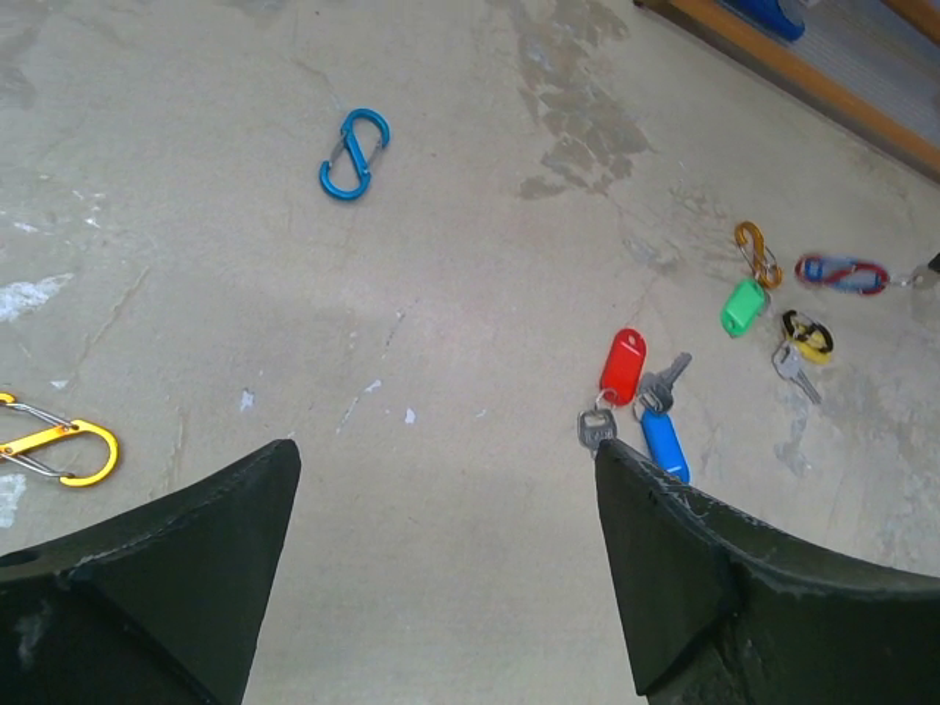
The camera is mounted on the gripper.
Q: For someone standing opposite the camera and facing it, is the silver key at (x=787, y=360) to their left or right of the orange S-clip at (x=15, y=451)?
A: Left
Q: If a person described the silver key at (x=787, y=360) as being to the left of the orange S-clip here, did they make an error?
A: Yes
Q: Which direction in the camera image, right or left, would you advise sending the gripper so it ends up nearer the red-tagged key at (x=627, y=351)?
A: Right
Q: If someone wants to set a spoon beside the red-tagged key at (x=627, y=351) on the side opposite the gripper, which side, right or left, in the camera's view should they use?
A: Right
